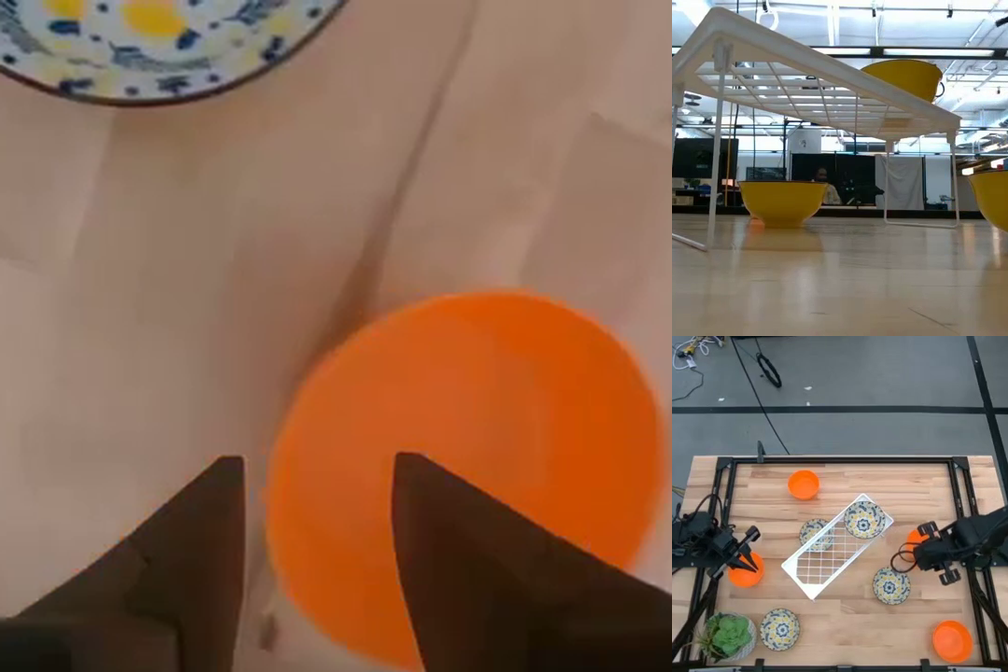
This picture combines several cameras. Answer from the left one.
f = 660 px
The camera's distance to the orange bowl at pixel (489,396) comes out to 22.4 centimetres.
Aligning the TCP with the orange bowl at pixel (489,396) requires a shift to the right.
